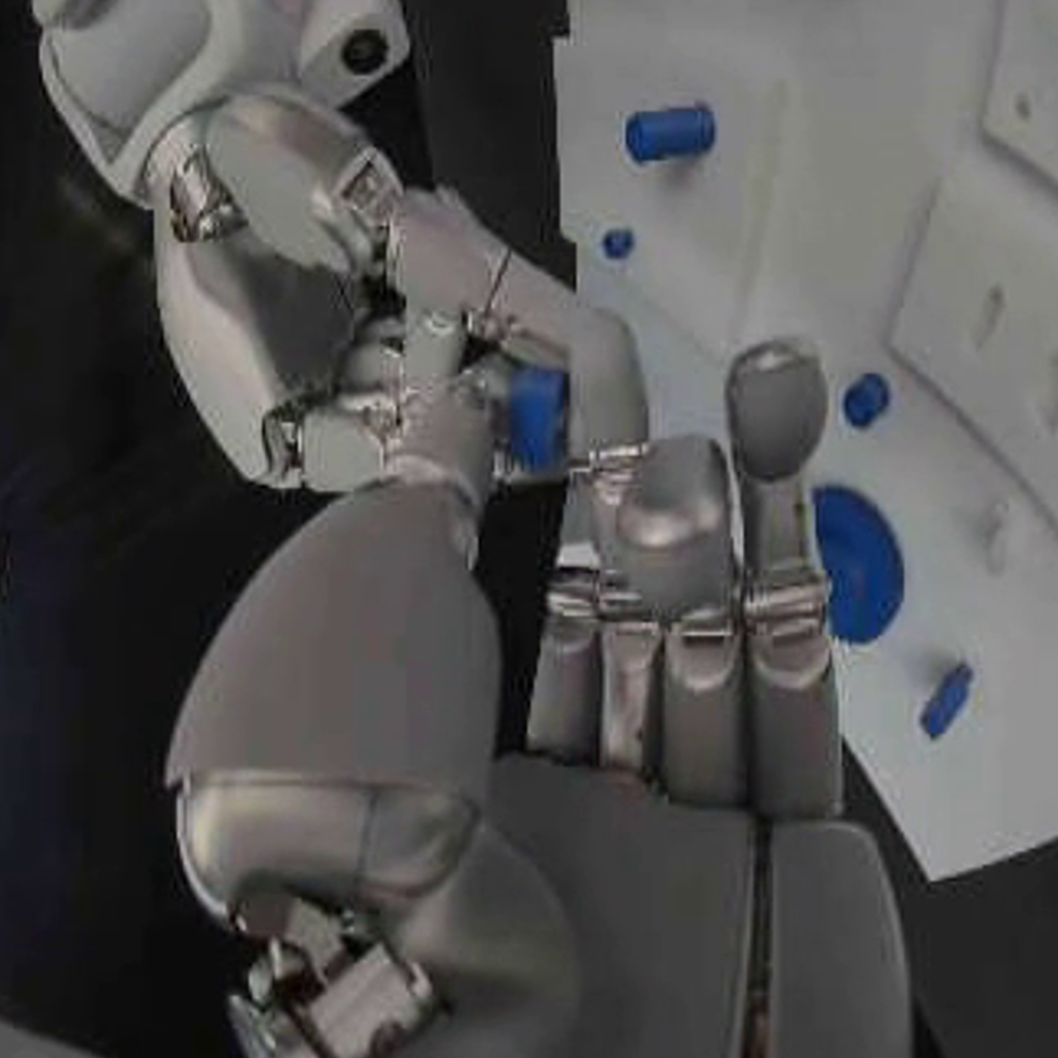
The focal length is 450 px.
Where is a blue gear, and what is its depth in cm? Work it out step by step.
Pixel: (859, 565)
Opposite edges: (850, 489), (875, 637)
Span in the image = √((875 - 850)² + (637 - 489)²) = 150 px
Physical span ≈ 5.4 cm
Depth = focal length · physical span / span in the image = 450 · 5.4 / 150 = 16.2 cm
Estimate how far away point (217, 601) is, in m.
0.778
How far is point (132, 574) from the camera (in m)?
0.830
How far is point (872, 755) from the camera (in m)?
0.185
